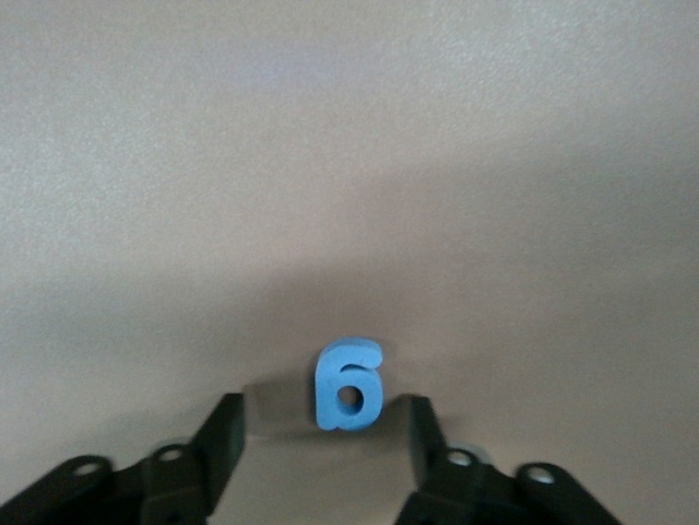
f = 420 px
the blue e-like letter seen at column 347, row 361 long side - 3 cm
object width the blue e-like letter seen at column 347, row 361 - 2 cm
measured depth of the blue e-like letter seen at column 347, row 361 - 14 cm
